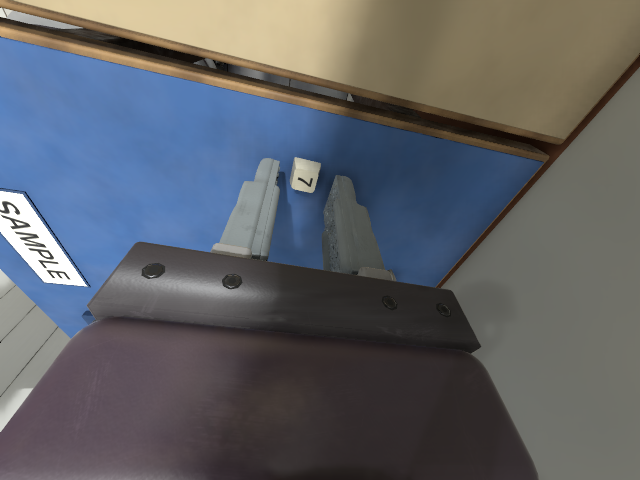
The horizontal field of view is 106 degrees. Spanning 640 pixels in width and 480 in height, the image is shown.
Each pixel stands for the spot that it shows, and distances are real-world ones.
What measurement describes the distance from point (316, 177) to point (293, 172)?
15mm

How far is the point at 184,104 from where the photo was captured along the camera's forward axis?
133mm

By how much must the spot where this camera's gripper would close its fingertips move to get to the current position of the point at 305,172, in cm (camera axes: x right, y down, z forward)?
(0.1, -1.0, 0.0)

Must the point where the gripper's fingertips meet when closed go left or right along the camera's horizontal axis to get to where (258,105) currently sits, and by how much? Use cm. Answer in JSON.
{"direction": "left", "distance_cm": 2.4}

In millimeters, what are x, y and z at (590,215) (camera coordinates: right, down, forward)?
(155, -14, 138)

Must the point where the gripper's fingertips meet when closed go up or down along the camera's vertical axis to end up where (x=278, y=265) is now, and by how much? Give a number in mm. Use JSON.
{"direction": "down", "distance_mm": 39}

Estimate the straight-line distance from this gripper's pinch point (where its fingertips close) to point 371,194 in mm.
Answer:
54

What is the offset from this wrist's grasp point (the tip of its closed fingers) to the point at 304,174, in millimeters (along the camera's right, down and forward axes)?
(1, -9, 1)

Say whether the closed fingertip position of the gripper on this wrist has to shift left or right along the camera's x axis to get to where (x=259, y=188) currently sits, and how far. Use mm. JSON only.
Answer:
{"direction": "left", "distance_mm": 17}

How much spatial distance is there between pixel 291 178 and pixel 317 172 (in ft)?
0.061

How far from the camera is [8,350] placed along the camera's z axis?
2.054 feet

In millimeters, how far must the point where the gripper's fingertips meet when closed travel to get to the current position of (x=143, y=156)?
103

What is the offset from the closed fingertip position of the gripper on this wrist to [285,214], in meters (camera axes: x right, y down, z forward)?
(-0.016, 0.013, 0.035)

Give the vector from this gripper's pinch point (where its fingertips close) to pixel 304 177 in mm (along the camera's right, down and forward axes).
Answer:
(0, -7, 2)

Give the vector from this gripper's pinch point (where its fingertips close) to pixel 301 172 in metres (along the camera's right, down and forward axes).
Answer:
(-0.001, -0.010, 0.000)

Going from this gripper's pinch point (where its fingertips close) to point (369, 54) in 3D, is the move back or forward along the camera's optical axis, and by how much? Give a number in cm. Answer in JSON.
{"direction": "back", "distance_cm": 2.9}

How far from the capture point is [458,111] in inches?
5.47

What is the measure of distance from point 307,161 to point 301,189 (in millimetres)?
18

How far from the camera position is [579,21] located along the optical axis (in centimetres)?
11.4

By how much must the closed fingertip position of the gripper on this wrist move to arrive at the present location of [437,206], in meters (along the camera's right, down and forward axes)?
(0.099, 0.007, 0.034)
